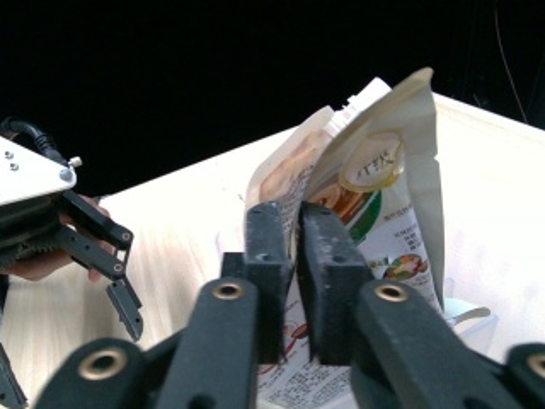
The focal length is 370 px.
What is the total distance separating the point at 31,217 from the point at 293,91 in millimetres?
973

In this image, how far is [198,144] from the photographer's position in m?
1.07

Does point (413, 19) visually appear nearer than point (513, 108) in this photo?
Yes

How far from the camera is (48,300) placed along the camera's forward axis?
343mm

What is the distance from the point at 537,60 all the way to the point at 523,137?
1.01 meters

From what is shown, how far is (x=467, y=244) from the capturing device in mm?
207

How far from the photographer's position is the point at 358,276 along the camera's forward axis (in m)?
0.07

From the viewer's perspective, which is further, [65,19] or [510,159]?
[65,19]

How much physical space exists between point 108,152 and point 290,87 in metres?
0.55

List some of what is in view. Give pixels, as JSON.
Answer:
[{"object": "green pouch", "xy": [389, 212]}, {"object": "white pouch", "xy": [292, 171]}]

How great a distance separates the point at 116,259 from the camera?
23.6cm

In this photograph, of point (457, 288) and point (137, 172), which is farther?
point (137, 172)

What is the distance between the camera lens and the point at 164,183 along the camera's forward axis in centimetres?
48.2

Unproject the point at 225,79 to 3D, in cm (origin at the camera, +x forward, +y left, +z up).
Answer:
(100.7, 12.9, 34.3)

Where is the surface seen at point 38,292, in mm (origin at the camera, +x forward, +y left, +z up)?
(353, 233, -87)

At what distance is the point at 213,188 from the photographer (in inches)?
17.79

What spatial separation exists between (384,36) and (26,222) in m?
1.15

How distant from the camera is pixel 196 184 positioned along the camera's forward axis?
0.46 m
